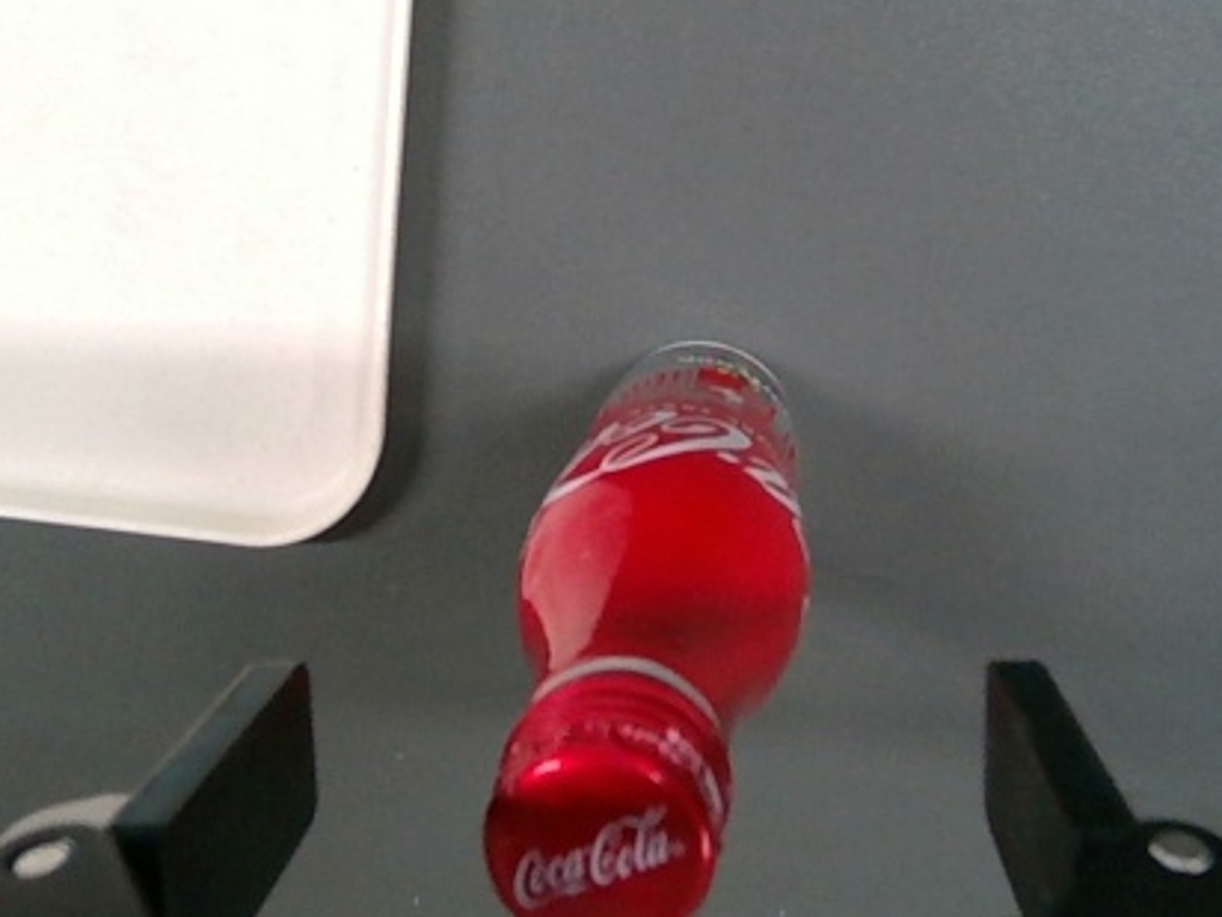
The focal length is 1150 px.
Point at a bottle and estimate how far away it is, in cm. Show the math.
Pixel: (665, 556)
Opposite edges: (524, 630), (785, 667)
Size in pixels = √((785 - 524)² + (667 - 630)²) = 264 px
Real size ≈ 4.2 cm
Distance = focal length × real size / size in pixels = 1150 × 4.2 / 264 = 18.3 cm
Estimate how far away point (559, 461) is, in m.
0.316
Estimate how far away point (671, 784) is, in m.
0.130
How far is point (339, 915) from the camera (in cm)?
33.5
